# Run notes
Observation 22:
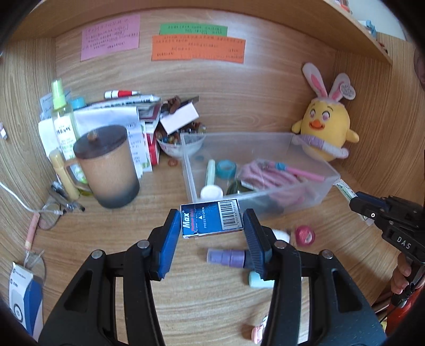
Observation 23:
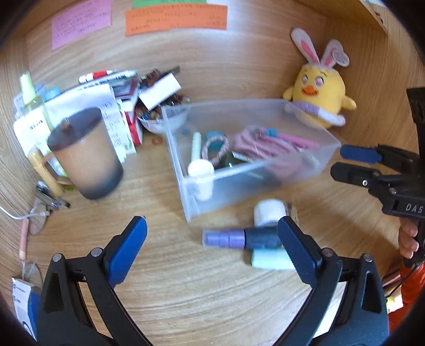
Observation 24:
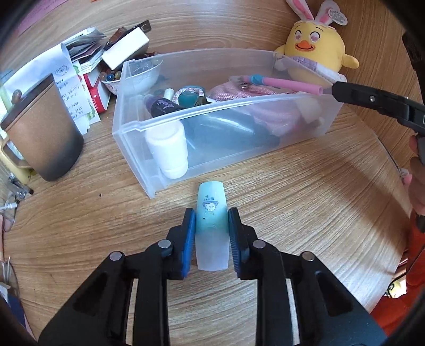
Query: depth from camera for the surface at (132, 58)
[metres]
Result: Maybe 0.191 m.
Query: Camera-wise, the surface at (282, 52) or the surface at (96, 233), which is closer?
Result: It looks like the surface at (96, 233) is nearer.
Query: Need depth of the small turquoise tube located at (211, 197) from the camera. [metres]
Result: Maybe 0.124 m.
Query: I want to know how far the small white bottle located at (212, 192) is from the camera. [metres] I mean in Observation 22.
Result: It's about 0.210 m away.
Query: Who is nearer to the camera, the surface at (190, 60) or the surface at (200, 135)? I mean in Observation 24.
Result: The surface at (200, 135), it seems.
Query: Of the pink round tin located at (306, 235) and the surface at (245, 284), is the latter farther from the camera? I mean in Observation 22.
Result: no
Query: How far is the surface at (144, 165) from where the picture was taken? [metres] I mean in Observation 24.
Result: I'd estimate 0.105 m.
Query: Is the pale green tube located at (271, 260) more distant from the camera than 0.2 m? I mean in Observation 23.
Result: no
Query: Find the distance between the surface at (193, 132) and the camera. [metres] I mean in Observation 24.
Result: Somewhere near 0.101 m.
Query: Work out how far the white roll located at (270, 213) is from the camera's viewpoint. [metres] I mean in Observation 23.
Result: The depth is 0.166 m.
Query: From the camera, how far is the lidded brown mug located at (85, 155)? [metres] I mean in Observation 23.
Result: It's roughly 0.151 m from the lens.
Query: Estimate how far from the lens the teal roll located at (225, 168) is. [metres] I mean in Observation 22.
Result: Close to 0.310 m.
